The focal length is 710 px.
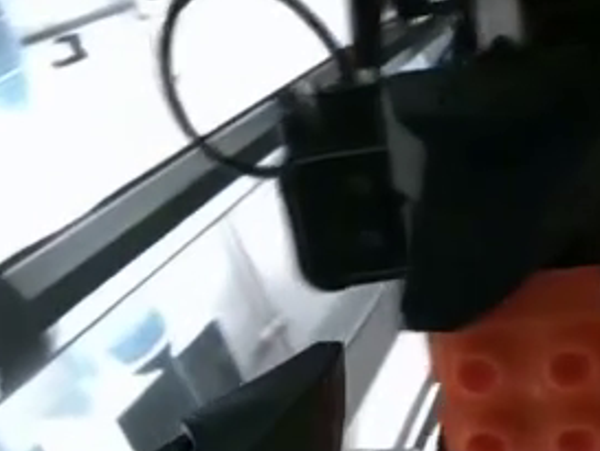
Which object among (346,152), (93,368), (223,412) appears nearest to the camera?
(223,412)

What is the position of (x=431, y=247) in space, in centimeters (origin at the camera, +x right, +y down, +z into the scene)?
(2.5, 0.4, 13.5)

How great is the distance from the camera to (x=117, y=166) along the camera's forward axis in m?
2.741

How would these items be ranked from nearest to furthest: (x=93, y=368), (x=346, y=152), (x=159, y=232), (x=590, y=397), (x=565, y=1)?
1. (x=590, y=397)
2. (x=565, y=1)
3. (x=346, y=152)
4. (x=159, y=232)
5. (x=93, y=368)

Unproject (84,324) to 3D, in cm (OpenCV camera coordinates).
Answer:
(-44.4, 21.3, 163.6)

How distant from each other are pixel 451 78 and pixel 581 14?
1.47 inches

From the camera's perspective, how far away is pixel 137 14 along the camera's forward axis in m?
2.945

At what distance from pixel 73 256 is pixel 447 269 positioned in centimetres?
157.6

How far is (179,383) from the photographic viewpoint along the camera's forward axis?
2.467 meters

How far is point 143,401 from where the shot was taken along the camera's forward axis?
2311 mm

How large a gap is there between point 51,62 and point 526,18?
8.548 feet

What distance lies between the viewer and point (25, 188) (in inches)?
95.52

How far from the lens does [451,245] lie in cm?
13.3

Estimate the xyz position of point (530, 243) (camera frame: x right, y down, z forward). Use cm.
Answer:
(4.3, 0.3, 12.9)

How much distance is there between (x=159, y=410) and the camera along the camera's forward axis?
2.366 meters

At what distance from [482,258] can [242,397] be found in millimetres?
59

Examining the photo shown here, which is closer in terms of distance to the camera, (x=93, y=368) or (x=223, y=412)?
(x=223, y=412)

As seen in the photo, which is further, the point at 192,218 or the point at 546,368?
the point at 192,218

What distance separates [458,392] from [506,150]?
0.057 meters

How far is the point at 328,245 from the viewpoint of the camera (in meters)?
0.233

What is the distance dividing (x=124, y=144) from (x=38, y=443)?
3.509 ft

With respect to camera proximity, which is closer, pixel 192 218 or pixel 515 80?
pixel 515 80

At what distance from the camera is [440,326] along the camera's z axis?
0.120m
